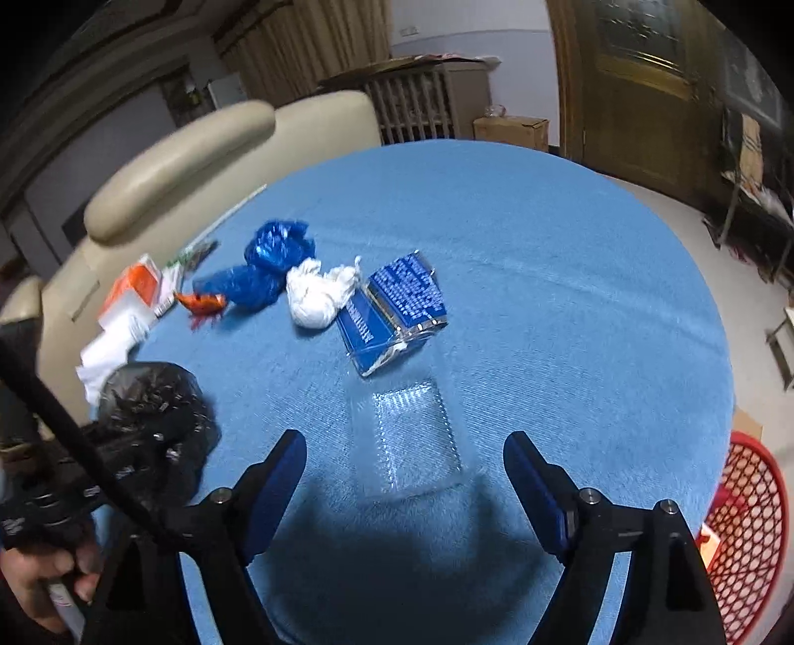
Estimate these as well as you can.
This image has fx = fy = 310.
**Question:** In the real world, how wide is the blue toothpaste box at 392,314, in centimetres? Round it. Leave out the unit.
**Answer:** 8

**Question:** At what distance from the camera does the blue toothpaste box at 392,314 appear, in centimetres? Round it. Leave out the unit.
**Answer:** 21

